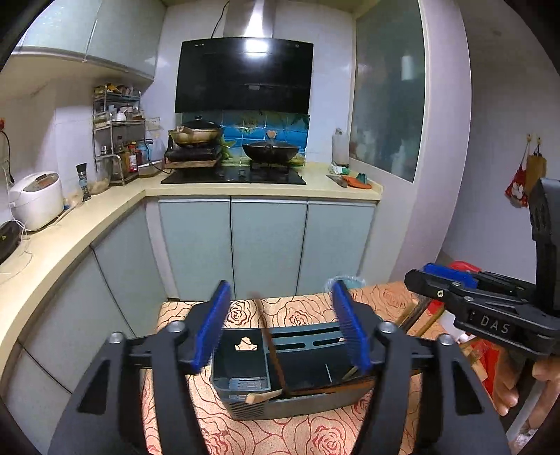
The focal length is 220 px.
| farther target (pixel (x=361, y=259), pixel (x=381, y=101)) | Pixel (x=361, y=259) |
| distance camera to pixel (x=201, y=287) | 118.8 centimetres |
| pixel (x=177, y=148) distance from viewpoint | 102.6 centimetres |
| depth of pixel (x=189, y=96) | 105.5 centimetres |
| camera depth of pixel (x=230, y=172) | 112.0 centimetres |
| depth of pixel (x=351, y=337) | 7.8 centimetres |
